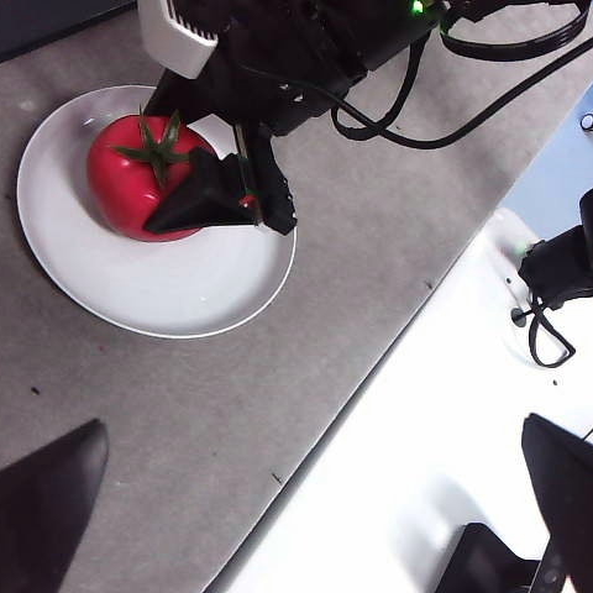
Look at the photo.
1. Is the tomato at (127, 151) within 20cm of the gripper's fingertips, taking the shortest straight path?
No.
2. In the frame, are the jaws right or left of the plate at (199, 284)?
Right.
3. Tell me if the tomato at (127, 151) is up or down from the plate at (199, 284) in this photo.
Up.
